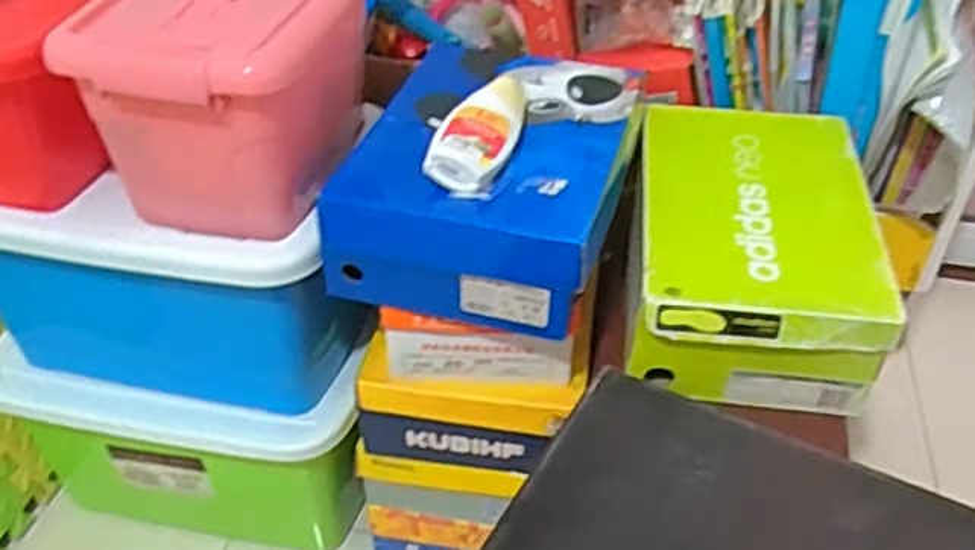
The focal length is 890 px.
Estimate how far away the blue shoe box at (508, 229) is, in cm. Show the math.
Edges: (326, 181), (605, 237)
Real span ≈ 24.5 cm
Apparent span = √((605 - 326)² + (237 - 181)²) = 285 px
Distance from the camera = focal length · real span / apparent span = 890 · 24.5 / 285 = 76.5 cm
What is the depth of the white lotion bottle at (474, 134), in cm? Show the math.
Edges: (514, 78), (444, 189)
Real span ≈ 10.6 cm
Apparent span = √((514 - 444)² + (189 - 78)²) = 131 px
Distance from the camera = focal length · real span / apparent span = 890 · 10.6 / 131 = 72.0 cm
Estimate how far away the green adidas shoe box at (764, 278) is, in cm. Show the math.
Edges: (764, 112), (764, 407)
Real span ≈ 26.2 cm
Apparent span = 407 - 112 = 295 px
Distance from the camera = focal length · real span / apparent span = 890 · 26.2 / 295 = 79.0 cm
